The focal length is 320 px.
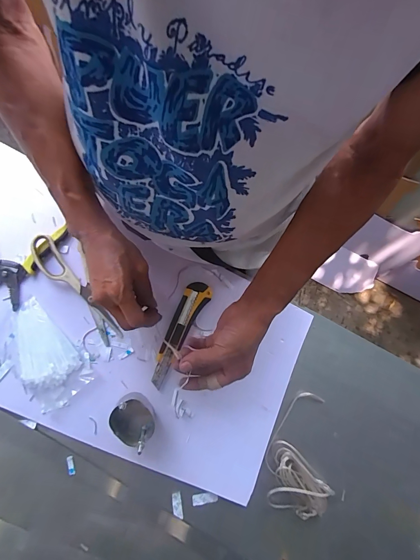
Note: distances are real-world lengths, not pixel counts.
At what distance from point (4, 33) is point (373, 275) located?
1.42m

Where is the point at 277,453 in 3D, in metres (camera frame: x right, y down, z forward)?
(0.108, 0.277, 0.505)

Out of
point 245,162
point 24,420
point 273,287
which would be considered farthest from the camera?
point 24,420

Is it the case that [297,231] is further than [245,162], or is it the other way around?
[297,231]

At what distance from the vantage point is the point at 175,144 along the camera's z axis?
0.25 m

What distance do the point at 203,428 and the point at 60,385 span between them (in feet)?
0.74

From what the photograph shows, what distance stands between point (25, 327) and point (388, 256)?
4.318ft

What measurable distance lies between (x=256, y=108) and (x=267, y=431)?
1.523 feet

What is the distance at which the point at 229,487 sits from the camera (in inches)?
19.00

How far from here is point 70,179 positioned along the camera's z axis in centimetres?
35.2

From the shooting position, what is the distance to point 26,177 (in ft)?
1.61

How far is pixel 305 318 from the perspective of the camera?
54.1 centimetres

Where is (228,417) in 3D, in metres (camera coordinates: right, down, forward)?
(0.030, 0.219, 0.502)

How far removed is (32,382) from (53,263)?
17.5 cm

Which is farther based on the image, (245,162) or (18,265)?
(18,265)

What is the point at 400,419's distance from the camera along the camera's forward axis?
0.53m

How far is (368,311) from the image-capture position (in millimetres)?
1415

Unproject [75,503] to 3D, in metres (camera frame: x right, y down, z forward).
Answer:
(-0.199, 0.331, 0.466)

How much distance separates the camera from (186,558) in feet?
1.55

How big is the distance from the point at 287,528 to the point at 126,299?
449 millimetres

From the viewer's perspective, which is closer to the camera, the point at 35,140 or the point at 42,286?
the point at 35,140

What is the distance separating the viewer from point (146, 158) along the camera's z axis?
284 mm

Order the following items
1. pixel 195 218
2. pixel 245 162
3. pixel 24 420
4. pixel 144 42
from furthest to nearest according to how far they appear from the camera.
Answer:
pixel 24 420 → pixel 195 218 → pixel 245 162 → pixel 144 42
